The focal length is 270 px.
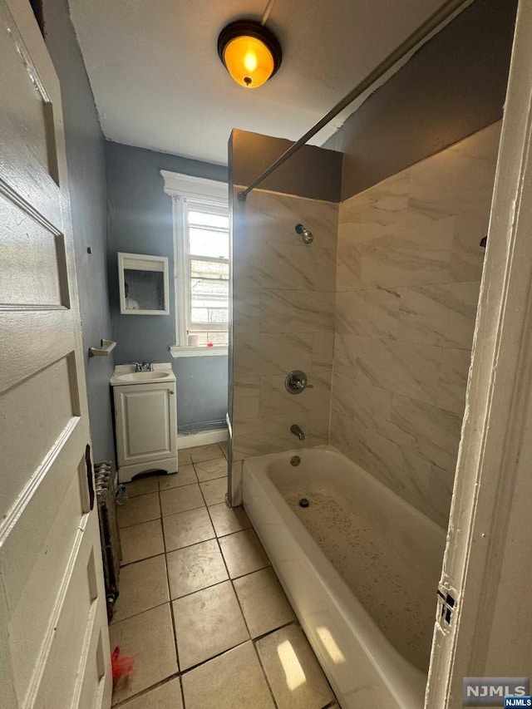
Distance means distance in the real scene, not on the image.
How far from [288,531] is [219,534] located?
0.67m

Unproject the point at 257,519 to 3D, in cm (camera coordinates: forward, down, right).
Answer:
(168, 102, -5)

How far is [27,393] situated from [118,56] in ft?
6.31

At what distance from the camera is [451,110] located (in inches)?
47.1

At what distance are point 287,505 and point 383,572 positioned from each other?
1.90ft

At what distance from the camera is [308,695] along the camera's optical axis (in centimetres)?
99

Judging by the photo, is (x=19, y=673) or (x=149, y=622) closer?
(x=19, y=673)

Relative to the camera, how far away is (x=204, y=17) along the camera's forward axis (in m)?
1.20

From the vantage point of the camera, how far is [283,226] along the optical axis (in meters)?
1.80

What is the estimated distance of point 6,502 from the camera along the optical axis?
37cm

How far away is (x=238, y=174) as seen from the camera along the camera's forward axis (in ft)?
5.53

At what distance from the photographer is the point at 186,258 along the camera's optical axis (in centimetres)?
256

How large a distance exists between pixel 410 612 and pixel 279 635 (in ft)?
1.91

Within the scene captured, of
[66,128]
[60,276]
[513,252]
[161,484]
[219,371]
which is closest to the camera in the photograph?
[513,252]

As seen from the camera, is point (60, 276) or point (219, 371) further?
point (219, 371)

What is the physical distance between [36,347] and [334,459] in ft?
6.26

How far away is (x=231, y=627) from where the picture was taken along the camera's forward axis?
1.20 m

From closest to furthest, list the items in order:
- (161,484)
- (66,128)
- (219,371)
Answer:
(66,128), (161,484), (219,371)

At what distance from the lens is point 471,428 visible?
40 cm

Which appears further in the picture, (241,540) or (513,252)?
(241,540)

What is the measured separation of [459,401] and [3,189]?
1577mm

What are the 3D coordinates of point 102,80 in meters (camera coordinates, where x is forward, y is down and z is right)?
(1.57, -1.60, -0.95)

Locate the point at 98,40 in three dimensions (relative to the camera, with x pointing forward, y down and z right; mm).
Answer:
(1331, -1548, -825)
